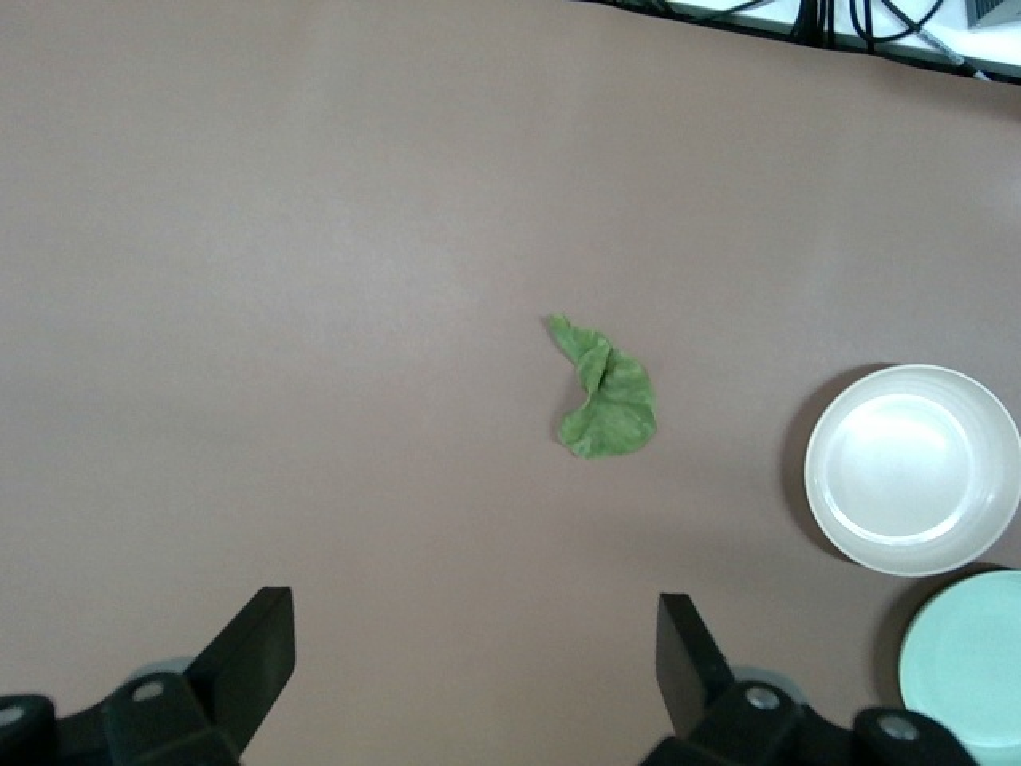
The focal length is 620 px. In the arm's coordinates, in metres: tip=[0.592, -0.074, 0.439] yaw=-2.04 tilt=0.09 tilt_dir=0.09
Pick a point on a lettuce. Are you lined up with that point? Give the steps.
Lettuce: pixel (607, 399)
Spot straight below the gripper: (528, 448)
Gap right in the image ≈ 0.076 m
Gap up in the image ≈ 0.046 m
Image right, in the arm's axes = (cos(yaw), sin(yaw)) = (cos(-2.04), sin(-2.04)) = (-0.452, -0.892)
Image up, in the arm's axes = (-sin(yaw), cos(yaw)) = (0.892, -0.452)
Move = gap right × image right + gap up × image up = 0.076 × (-0.452, -0.892) + 0.046 × (0.892, -0.452) = (0.007, -0.089) m
New position = tip + move = (0.592, -0.074) + (0.007, -0.089) = (0.599, -0.163) m
Distance to move = √(0.007² + (-0.089)²) = 0.089 m
Lined up (within 0.02 m)? 0.089 ≥ 0.02, so no
